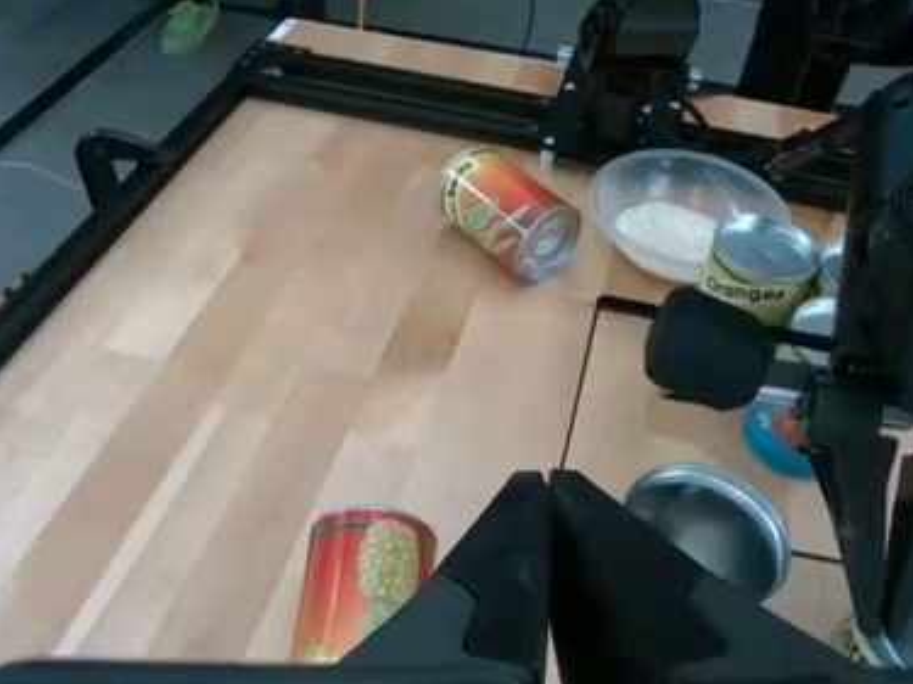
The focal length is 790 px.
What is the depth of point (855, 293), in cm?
29.2
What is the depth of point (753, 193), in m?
0.651
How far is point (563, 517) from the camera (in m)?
0.090
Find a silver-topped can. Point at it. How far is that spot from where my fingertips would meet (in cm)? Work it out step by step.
Where the fingertips would meet: pixel (540, 500), depth ≈ 11.0 cm
Silver-topped can: pixel (760, 273), depth ≈ 49.7 cm
Ahead = object depth − fingertip depth = 49.7 − 11.0 = 38.7 cm
Right of the fingertips ≈ 17.5 cm
Down from the fingertips ≈ -7.5 cm
Total distance = √(ahead² + right² + down²) = √(38.7² + 17.5² + (-7.5)²) = 43.1 cm
